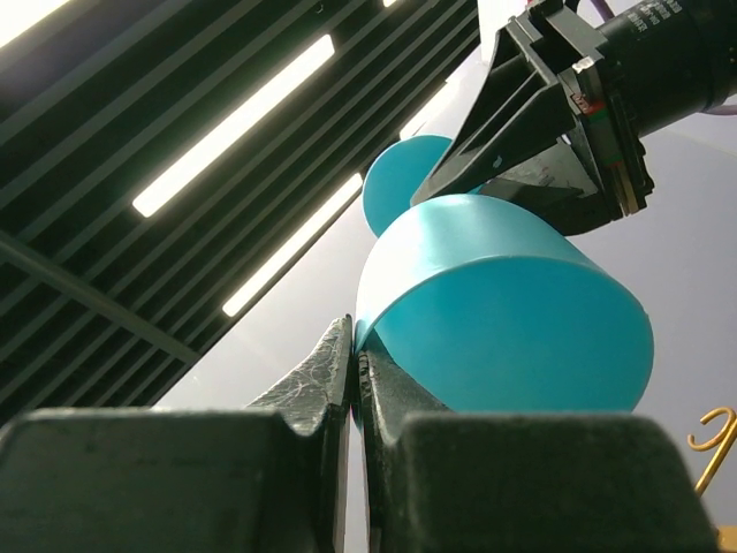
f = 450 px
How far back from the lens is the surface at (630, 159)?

0.192 m.

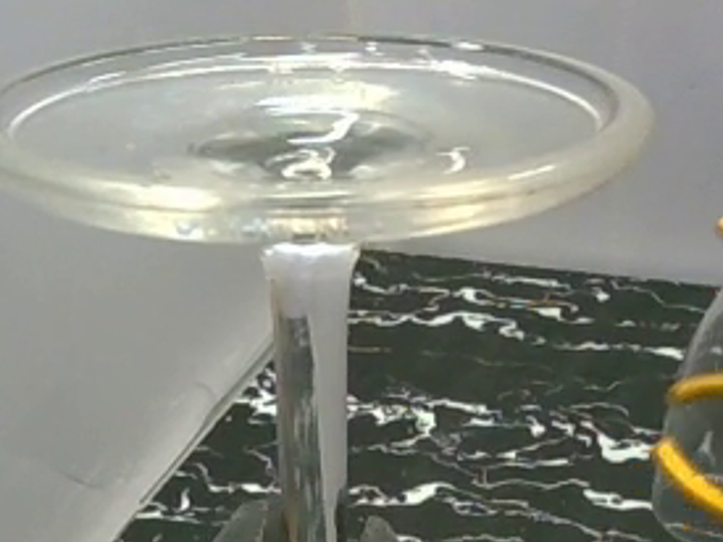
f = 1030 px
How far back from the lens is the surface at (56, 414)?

0.629 m.

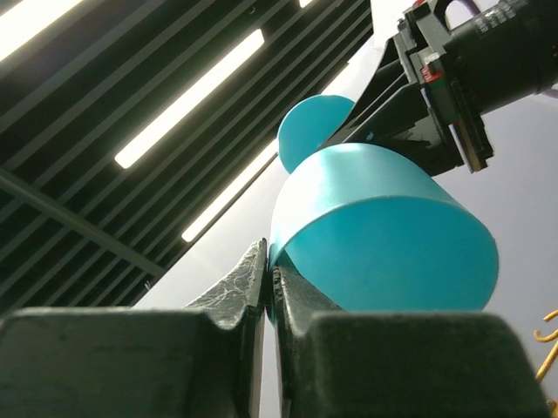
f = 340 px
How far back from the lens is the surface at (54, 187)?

1.700 m.

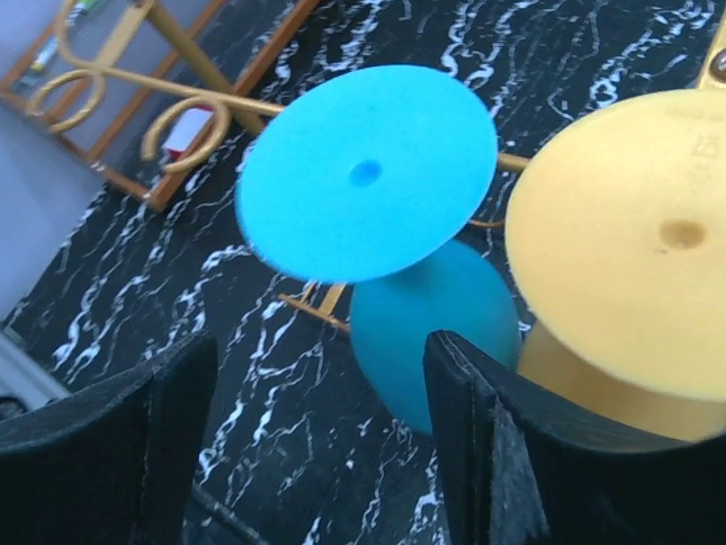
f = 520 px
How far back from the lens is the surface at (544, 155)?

0.125 m.

